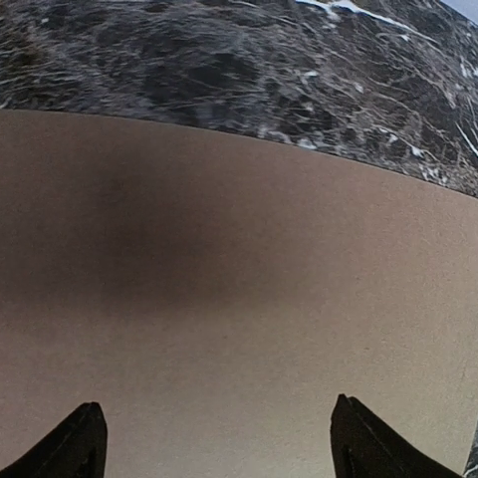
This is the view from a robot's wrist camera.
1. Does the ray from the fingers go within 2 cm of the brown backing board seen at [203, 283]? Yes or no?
Yes
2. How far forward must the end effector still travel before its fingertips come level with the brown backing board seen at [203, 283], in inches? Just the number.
3.2
